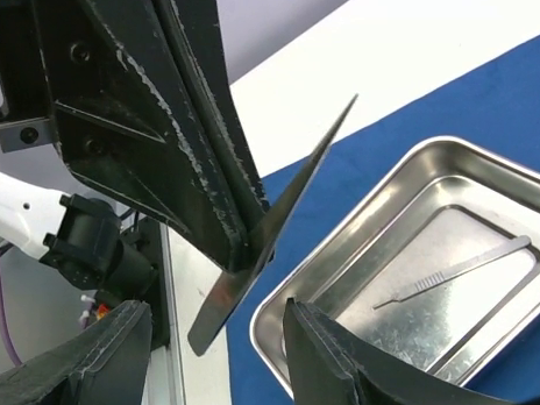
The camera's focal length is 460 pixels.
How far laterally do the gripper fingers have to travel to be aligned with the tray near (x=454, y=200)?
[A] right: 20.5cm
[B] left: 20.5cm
[A] right: 20.5cm
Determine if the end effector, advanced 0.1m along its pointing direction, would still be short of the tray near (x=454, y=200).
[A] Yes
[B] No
[A] Yes
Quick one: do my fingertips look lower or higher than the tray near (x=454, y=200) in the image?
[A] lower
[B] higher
[A] lower
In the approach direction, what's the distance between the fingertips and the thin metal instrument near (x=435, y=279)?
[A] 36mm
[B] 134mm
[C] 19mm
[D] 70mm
[B] 134mm
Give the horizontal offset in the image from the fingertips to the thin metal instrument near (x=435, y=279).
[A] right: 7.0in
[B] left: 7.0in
[A] right: 7.0in
